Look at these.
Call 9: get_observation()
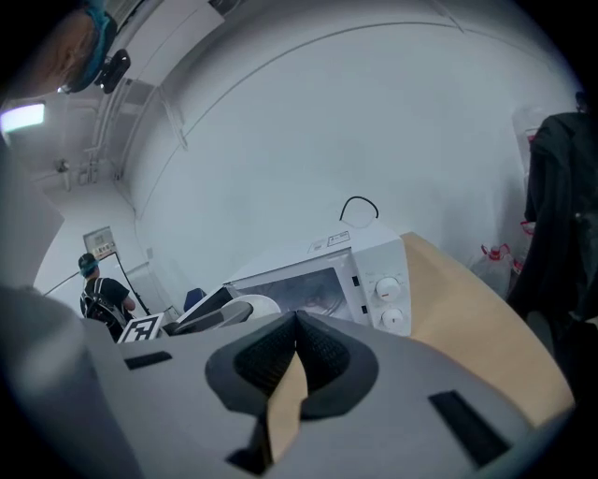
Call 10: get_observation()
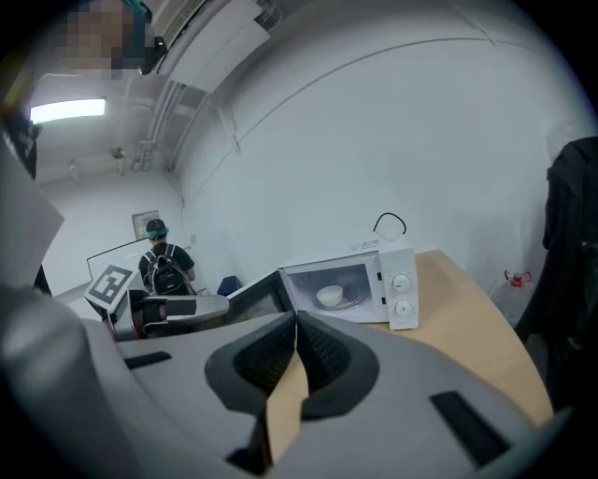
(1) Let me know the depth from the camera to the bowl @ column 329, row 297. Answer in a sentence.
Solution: The distance from the camera to the bowl @ column 329, row 297 is 0.454 m.
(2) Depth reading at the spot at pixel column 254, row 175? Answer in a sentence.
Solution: From the viewpoint of this photo, the spot at pixel column 254, row 175 is 1.122 m away.
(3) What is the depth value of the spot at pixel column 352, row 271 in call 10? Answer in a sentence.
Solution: Measured from the camera, the spot at pixel column 352, row 271 in call 10 is 0.593 m away.
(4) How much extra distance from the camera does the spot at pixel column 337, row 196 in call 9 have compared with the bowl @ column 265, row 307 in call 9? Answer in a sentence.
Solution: The range offset of the spot at pixel column 337, row 196 in call 9 beyond the bowl @ column 265, row 307 in call 9 is 0.514 m.
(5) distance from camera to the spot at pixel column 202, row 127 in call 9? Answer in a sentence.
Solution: From the lens, the spot at pixel column 202, row 127 in call 9 is about 0.767 m away.
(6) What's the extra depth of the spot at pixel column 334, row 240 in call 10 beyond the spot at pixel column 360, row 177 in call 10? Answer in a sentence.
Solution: Taking the spot at pixel column 360, row 177 in call 10 as the reference, the spot at pixel column 334, row 240 in call 10 is farther away by 0.170 m.
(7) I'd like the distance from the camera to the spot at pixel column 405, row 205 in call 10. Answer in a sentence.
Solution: The spot at pixel column 405, row 205 in call 10 lies at roughly 0.674 m from the camera.
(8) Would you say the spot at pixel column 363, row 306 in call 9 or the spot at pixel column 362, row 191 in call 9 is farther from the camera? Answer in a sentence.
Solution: Of the spot at pixel column 363, row 306 in call 9 and the spot at pixel column 362, row 191 in call 9, the one farther from the camera is the spot at pixel column 362, row 191 in call 9.
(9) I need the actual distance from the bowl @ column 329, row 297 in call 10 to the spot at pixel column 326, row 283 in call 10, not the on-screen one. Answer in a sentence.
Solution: In the real scene, the bowl @ column 329, row 297 in call 10 and the spot at pixel column 326, row 283 in call 10 are separated by 0.151 m, point to point.
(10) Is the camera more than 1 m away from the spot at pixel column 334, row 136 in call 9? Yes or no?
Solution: no
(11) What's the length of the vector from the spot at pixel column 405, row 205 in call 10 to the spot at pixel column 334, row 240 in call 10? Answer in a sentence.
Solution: The straight-line distance between the spot at pixel column 405, row 205 in call 10 and the spot at pixel column 334, row 240 in call 10 is 0.486 m.
